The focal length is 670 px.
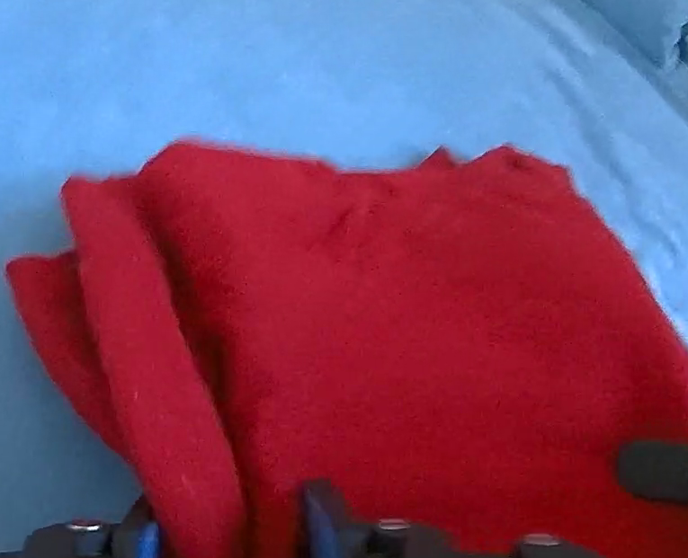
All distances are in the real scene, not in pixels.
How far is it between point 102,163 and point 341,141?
4.80 inches

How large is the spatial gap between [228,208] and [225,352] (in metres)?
0.05

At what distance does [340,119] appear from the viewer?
0.35 meters

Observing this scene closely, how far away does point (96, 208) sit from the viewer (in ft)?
0.64

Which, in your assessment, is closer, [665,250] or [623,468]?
[623,468]

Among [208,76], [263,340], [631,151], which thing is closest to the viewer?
[263,340]

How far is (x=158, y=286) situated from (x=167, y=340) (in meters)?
0.02

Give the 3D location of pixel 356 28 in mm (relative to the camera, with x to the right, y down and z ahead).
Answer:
(13, -179, 461)

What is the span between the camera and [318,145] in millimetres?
323

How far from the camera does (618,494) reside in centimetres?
19.1

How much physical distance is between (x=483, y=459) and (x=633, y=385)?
7.7cm

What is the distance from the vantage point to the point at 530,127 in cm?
43.3

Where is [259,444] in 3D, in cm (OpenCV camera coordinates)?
(-2.0, 3.9, 15.5)

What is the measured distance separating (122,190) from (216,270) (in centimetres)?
5.1

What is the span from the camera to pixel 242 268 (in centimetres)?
19.1

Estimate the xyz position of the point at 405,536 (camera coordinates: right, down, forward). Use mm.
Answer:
(10, 40, 100)

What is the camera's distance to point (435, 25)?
522mm

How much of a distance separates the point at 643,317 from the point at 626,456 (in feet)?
0.21

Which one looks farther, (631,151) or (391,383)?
(631,151)

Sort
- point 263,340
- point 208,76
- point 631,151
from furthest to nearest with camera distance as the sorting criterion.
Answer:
point 631,151 → point 208,76 → point 263,340

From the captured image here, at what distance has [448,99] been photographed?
418mm

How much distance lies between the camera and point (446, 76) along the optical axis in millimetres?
444

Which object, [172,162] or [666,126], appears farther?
[666,126]
